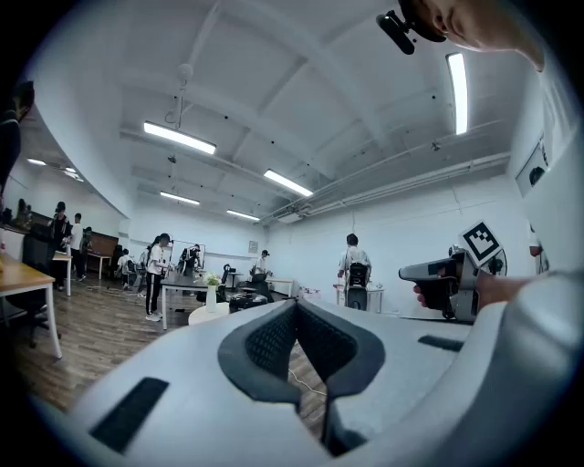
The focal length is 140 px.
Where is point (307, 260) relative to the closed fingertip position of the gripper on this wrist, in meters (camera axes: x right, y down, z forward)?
(0.481, 0.894, 4.395)

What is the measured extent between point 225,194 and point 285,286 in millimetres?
4104

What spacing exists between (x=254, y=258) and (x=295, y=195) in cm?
352.4

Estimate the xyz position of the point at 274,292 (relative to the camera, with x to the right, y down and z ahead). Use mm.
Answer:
(-816, 2597, 5605)

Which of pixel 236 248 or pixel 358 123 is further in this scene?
pixel 236 248

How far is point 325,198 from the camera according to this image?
4242 mm

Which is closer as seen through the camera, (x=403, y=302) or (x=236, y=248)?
(x=403, y=302)

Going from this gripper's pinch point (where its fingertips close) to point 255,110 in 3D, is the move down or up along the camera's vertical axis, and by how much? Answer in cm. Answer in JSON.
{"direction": "up", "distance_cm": 225.9}

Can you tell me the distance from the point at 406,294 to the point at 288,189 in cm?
407.7

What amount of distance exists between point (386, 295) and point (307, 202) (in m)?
3.41

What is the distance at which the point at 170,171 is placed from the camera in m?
3.05

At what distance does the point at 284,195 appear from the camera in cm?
427.8

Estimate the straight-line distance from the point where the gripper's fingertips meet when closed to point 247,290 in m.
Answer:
0.88

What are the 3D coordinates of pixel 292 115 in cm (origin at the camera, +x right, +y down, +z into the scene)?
(-1.5, -222.8, 216.7)

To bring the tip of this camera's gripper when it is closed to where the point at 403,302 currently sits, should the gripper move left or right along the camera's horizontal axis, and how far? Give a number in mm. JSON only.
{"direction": "right", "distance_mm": 2302}

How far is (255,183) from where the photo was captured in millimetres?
3722

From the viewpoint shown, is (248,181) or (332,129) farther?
(248,181)

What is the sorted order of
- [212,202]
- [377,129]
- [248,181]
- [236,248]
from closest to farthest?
1. [377,129]
2. [248,181]
3. [212,202]
4. [236,248]

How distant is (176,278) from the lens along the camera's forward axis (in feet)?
7.09

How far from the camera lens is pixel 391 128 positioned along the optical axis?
211.2 centimetres

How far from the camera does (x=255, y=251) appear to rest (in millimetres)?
6314

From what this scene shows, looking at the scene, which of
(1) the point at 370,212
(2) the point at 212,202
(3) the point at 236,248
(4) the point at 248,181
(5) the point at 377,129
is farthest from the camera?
(3) the point at 236,248

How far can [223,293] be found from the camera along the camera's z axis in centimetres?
256.2

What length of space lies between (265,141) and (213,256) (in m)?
4.63

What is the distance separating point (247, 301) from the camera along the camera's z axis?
0.77 meters

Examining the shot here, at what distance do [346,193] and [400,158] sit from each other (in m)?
1.70

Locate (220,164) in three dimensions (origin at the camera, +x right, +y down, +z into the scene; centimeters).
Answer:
(-183.0, -169.7, 303.2)
